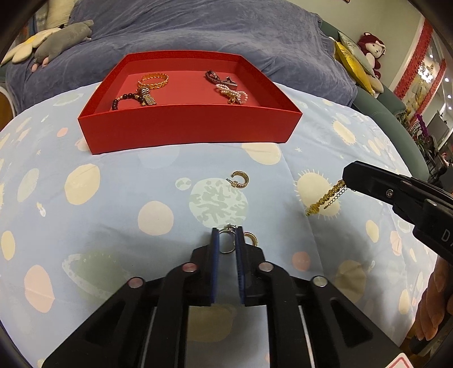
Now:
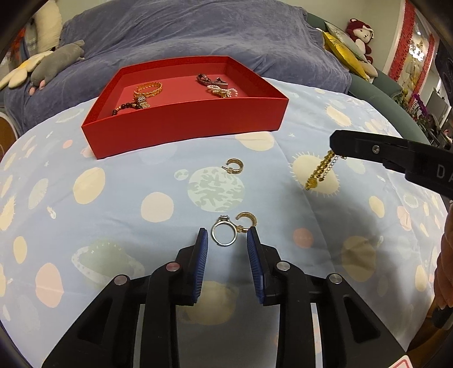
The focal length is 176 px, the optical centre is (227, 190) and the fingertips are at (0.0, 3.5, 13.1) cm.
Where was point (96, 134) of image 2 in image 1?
[93, 127]
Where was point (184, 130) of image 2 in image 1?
[189, 133]
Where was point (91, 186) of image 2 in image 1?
[85, 185]
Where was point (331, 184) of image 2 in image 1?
[333, 206]
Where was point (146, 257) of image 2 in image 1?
[143, 271]
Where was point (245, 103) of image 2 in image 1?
[256, 112]
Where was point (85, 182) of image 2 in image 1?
[78, 180]
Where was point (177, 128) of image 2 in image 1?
[181, 130]
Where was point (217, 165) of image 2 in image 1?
[221, 177]
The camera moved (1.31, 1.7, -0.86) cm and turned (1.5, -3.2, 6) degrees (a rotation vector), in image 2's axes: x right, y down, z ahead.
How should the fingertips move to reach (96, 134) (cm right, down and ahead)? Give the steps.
In image 1: (93, 127)
Lens distortion: too large to triangulate
Estimated depth ≈ 14.0 cm
Right of the camera ≈ -13.7 cm
Down from the camera ≈ -5.9 cm
From the fingertips = (right, down, depth) - fingertips = (-13.7, -5.9, 14.0) - (0.0, 3.5, 13.1) = (-13.7, -9.4, 0.9) cm
If I closed now, would that point be between the fingertips? no
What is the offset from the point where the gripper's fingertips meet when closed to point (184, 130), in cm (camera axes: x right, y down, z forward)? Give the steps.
In image 1: (189, 133)
Lens distortion: too large to triangulate
Estimated depth ≈ 18.2 cm
Right of the camera ≈ -4.7 cm
Down from the camera ≈ -6.6 cm
From the fingertips = (right, down, depth) - fingertips = (-4.7, -6.6, 18.2) - (0.0, 3.5, 13.1) = (-4.7, -10.1, 5.1) cm
If I closed now, would that point be between the fingertips? no
